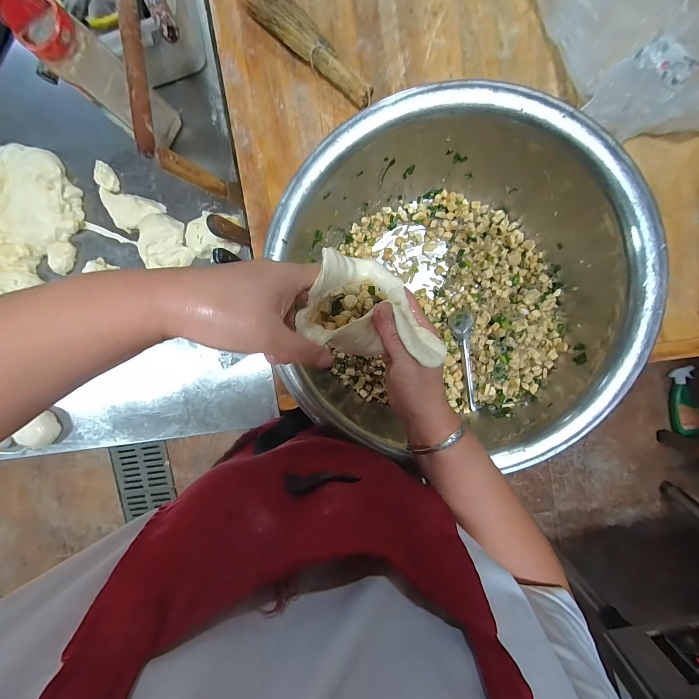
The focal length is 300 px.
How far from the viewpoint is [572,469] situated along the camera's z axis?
1.35 metres

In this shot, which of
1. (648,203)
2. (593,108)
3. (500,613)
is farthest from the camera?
(593,108)

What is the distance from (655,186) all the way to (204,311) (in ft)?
2.28

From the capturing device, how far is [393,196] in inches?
19.07

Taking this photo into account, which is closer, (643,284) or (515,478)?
(643,284)

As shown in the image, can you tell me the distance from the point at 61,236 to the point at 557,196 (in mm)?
870

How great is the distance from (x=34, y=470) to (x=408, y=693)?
7.962 feet

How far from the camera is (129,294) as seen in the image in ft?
0.56

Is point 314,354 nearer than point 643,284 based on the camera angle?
Yes

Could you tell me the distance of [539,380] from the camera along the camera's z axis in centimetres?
43.8

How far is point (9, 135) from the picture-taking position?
58.8 cm

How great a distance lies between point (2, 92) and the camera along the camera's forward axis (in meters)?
0.58

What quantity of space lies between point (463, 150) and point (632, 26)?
330 millimetres

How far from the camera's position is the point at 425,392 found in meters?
0.27

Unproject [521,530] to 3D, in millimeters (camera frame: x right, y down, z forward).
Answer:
(162, 172, 284)

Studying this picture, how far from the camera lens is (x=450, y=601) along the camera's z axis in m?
0.17

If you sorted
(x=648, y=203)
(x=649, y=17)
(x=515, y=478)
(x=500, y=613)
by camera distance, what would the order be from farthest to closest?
1. (x=515, y=478)
2. (x=649, y=17)
3. (x=648, y=203)
4. (x=500, y=613)

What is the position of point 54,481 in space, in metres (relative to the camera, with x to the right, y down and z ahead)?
(-1.653, 0.741, 1.677)

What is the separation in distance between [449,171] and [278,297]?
1.275 feet

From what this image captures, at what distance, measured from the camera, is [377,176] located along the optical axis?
44.1 centimetres

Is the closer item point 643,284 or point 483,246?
point 643,284

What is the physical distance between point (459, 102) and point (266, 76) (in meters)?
0.36

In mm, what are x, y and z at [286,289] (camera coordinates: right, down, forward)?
(-46, -44, 219)
